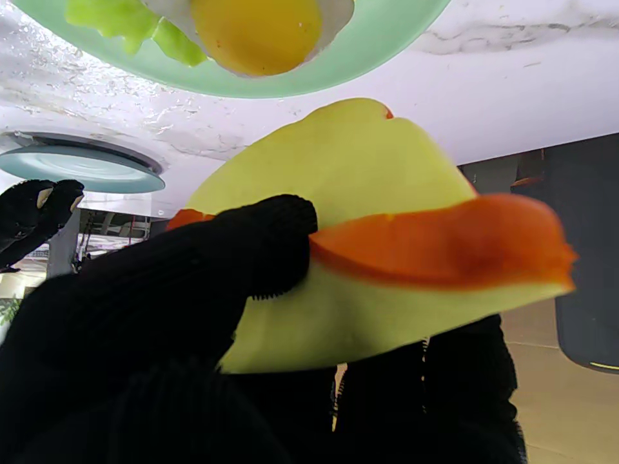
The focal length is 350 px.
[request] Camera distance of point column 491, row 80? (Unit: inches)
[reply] roughly 9.4 inches
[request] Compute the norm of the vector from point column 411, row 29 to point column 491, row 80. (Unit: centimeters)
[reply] roughly 10.6 centimeters
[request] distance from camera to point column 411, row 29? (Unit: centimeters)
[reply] roughly 16.2 centimeters
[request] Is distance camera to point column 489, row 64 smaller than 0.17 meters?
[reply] no
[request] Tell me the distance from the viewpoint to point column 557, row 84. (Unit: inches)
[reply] roughly 9.4 inches
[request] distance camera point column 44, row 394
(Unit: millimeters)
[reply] roughly 47 millimeters
